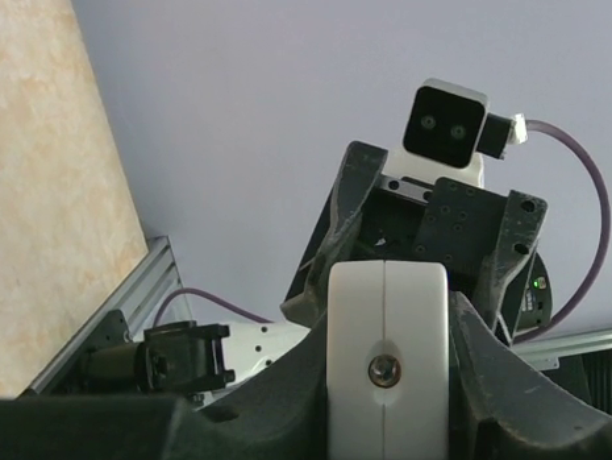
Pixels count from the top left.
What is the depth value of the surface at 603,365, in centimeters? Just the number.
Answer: 397.8
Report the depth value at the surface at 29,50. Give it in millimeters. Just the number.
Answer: 655
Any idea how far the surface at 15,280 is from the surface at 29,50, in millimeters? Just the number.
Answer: 251
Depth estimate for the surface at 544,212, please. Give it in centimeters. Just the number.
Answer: 27.7
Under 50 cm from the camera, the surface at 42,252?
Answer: No
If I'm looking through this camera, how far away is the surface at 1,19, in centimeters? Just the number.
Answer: 61.6
